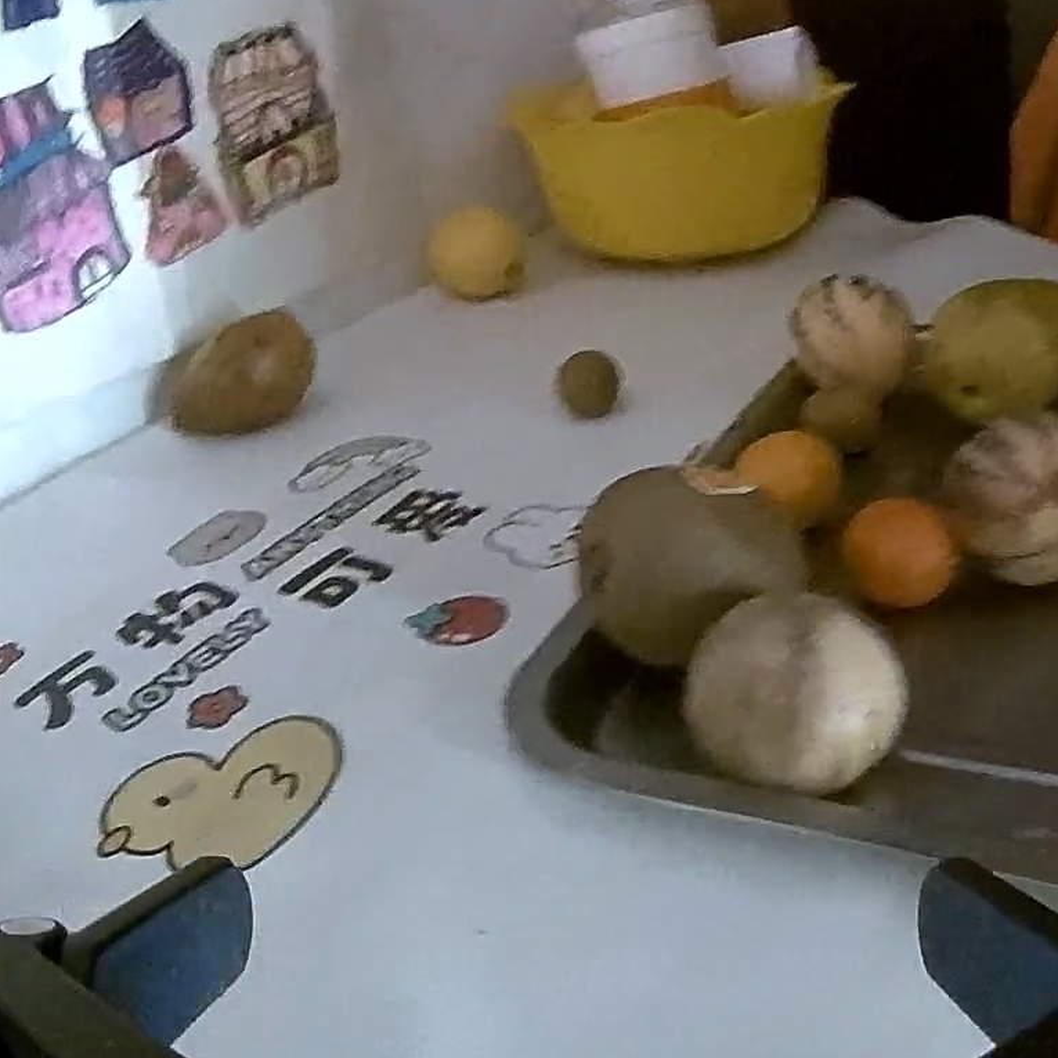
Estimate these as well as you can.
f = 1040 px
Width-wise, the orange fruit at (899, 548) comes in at 3.1 cm.
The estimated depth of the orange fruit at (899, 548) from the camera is 28.0 cm.
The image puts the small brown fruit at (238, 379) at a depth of 44.4 cm.
